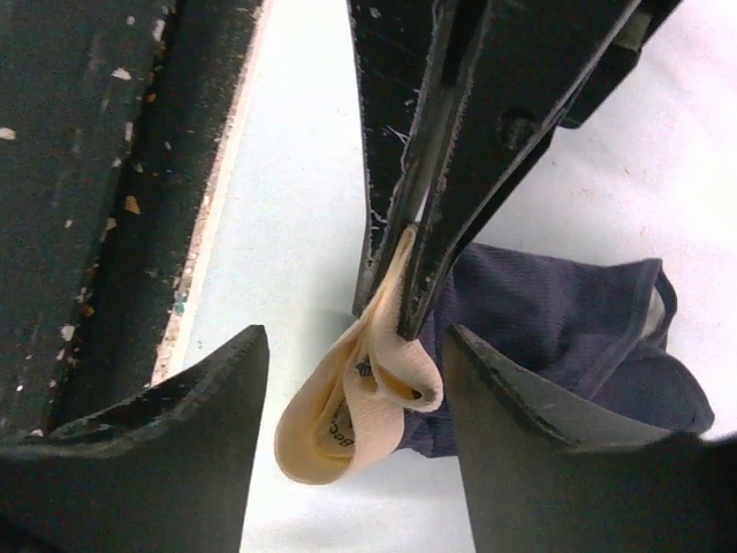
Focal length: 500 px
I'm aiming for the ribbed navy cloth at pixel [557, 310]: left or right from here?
right
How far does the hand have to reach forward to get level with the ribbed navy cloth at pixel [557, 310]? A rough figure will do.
4 centimeters
